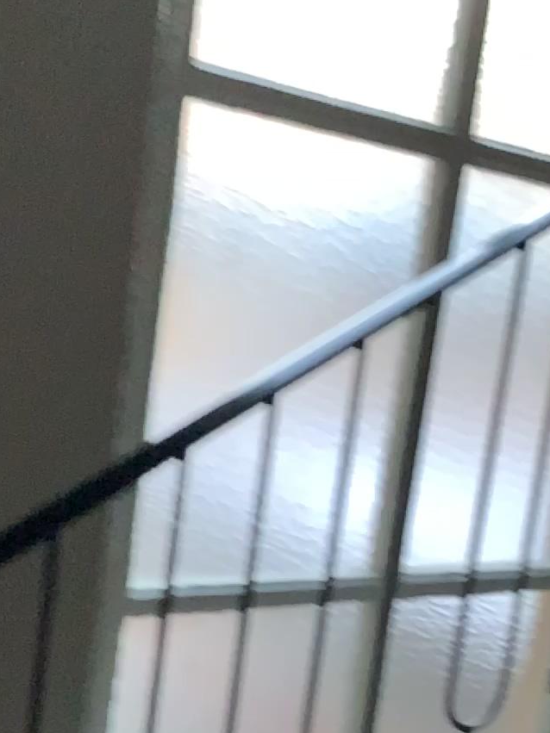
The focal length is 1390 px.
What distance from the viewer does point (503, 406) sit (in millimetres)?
3129

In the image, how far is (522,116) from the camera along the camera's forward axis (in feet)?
9.10

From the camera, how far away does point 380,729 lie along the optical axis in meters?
2.75

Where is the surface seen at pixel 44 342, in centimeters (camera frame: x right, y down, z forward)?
(-30, -3, 186)

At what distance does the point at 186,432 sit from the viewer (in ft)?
5.82

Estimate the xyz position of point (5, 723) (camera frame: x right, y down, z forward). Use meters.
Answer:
(-0.38, 0.50, 1.91)

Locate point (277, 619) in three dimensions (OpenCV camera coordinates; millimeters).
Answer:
(3, 477, 2584)

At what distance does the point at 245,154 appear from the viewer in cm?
231

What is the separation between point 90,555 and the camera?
1.85 metres

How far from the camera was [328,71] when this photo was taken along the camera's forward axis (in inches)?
97.0

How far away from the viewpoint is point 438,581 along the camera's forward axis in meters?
2.58

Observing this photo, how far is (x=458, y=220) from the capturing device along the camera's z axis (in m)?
2.65
